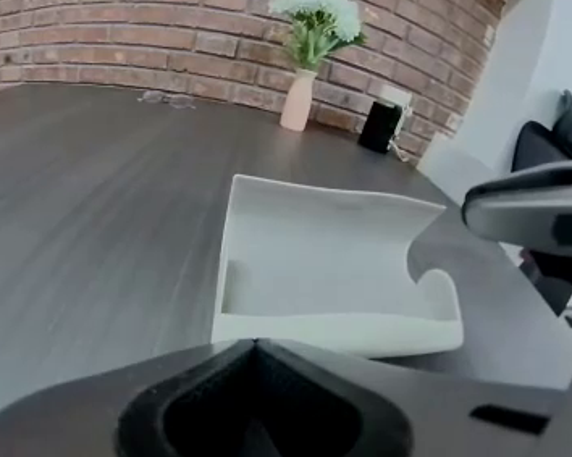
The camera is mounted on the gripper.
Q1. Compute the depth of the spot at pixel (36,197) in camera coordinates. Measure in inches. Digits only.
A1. 5.7

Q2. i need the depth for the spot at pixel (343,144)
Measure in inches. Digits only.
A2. 20.9

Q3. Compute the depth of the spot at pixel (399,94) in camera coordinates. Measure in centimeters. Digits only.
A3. 50.6

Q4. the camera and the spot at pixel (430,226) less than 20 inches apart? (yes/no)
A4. Yes.

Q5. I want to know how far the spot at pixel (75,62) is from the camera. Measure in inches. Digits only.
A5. 17.8

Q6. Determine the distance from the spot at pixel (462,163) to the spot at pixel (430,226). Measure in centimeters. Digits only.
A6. 28.6

